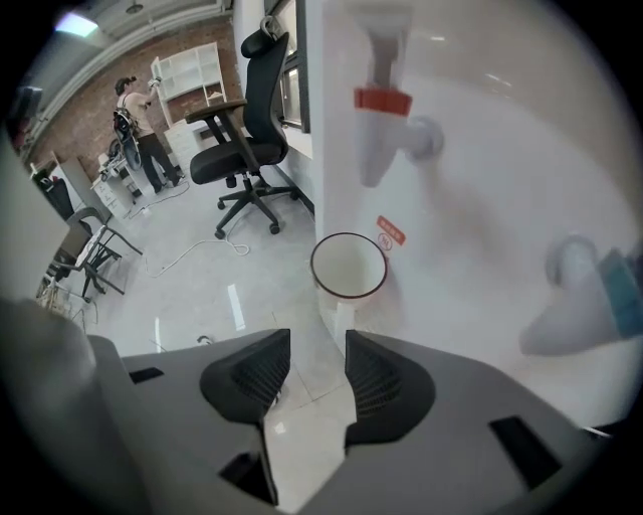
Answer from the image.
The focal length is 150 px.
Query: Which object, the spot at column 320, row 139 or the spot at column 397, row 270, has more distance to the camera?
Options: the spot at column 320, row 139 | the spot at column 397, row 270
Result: the spot at column 397, row 270
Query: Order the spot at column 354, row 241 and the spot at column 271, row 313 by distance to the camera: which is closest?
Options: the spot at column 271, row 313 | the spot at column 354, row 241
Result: the spot at column 354, row 241
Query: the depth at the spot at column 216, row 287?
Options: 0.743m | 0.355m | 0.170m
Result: 0.743m
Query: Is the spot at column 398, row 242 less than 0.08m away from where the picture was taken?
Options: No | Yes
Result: No
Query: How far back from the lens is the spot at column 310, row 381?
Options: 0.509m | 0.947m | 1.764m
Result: 0.509m
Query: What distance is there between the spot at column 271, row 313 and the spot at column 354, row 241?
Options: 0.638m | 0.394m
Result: 0.638m
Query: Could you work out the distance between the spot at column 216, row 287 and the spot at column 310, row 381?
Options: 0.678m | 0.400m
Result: 0.678m
